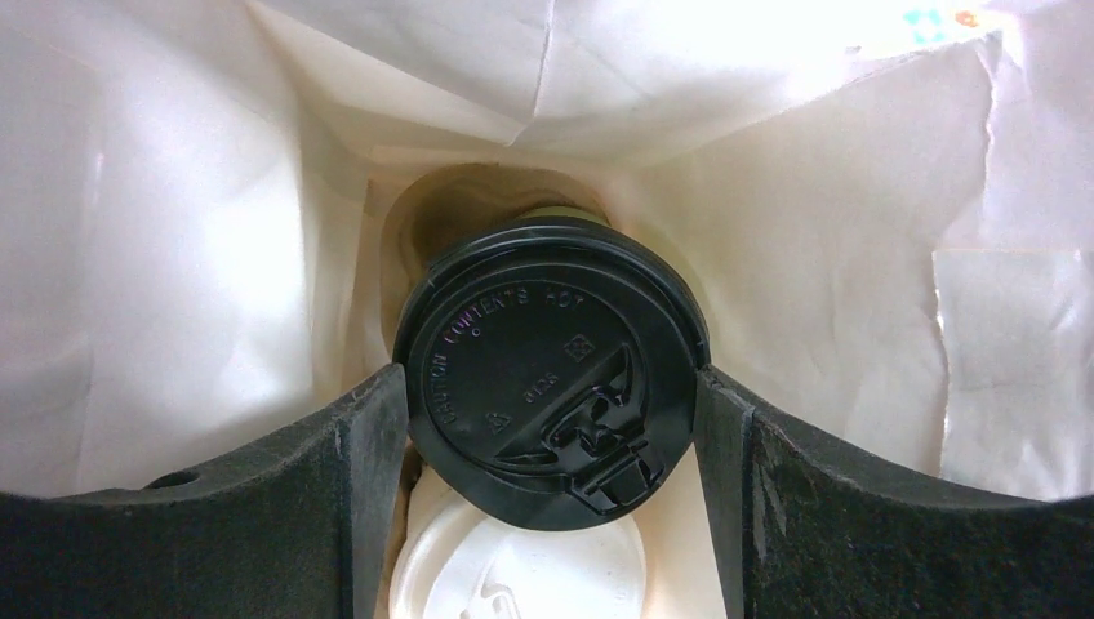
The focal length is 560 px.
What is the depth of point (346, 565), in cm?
9.9
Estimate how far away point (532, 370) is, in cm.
14.7
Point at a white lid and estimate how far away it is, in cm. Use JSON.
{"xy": [480, 568], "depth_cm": 17.1}
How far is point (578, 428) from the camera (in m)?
0.151
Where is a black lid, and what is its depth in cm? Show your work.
Pixel: (552, 351)
Endpoints: (423, 282), (679, 458)
Apparent size = √((679 - 423)² + (458 - 282)²) = 311 px
Physical size ≈ 8.1 cm
Distance from the camera = focal length × physical size / apparent size = 560 × 8.1 / 311 = 14.6 cm
